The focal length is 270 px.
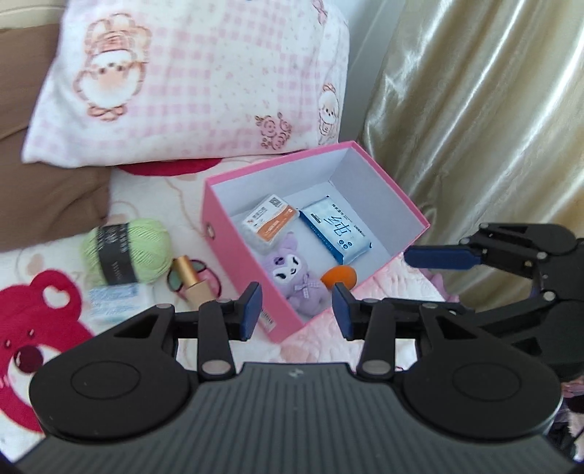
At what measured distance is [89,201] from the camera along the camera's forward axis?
305mm

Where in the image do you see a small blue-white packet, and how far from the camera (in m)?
(117, 299), 0.272 m

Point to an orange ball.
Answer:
[339,277]

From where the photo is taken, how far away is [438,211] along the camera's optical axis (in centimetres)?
77.5

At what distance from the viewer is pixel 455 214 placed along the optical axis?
2.319 feet

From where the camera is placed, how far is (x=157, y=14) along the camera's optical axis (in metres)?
0.251

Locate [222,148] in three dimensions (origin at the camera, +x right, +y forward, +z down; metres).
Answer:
(-0.125, 0.452, -0.134)

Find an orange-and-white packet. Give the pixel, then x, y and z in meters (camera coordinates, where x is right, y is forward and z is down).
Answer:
[268,222], at (-0.037, 0.399, -0.003)

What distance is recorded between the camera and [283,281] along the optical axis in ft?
1.146

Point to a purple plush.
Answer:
[292,274]

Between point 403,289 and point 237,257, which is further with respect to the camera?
point 403,289

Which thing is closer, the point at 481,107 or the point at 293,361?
the point at 293,361

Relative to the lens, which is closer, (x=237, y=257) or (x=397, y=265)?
(x=237, y=257)

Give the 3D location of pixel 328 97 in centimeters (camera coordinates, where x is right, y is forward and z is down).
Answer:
(7.8, 56.7, -28.7)

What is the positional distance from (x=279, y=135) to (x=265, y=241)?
0.763ft

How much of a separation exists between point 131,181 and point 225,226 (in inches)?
8.36

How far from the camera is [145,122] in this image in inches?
12.18

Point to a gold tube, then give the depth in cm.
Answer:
(190, 277), 32.9 cm

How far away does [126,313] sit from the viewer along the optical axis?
10.61 inches

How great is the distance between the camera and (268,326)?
311mm

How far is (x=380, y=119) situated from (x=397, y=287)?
0.513 metres

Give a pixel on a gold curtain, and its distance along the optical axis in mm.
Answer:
(475,128), 598 mm

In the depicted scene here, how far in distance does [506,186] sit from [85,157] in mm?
876
